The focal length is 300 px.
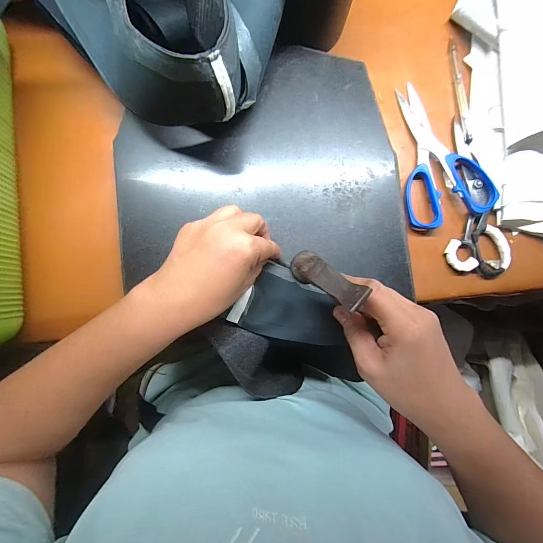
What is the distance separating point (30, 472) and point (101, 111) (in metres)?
0.378

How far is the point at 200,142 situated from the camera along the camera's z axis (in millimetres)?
342

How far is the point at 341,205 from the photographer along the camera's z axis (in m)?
0.343

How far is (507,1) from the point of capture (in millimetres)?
324

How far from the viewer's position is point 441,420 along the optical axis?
9.09 inches

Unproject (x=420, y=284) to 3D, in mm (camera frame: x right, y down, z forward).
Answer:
(180, 16, 364)

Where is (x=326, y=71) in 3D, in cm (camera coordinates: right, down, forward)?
(6.4, -23.1, 34.9)

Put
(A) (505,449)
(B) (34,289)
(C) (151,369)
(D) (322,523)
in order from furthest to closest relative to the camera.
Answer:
(C) (151,369), (B) (34,289), (A) (505,449), (D) (322,523)

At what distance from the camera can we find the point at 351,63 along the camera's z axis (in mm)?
350

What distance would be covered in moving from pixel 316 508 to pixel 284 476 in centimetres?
3.0

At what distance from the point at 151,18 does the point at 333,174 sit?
0.782ft

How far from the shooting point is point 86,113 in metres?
0.358

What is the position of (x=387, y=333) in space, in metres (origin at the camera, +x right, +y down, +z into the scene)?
(0.089, 0.047, 0.231)

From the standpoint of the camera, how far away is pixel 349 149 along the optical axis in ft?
1.132

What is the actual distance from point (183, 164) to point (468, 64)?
0.370 metres

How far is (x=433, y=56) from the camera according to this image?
378 mm

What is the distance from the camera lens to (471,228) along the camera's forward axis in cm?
36.2

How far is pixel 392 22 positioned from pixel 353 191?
22.8 cm

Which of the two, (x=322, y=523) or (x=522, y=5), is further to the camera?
(x=522, y=5)

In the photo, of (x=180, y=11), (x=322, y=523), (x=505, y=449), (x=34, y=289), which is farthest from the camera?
(x=34, y=289)

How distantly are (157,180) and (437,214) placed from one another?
322 mm

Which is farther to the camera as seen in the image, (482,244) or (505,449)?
(482,244)

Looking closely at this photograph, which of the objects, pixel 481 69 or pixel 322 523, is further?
pixel 481 69
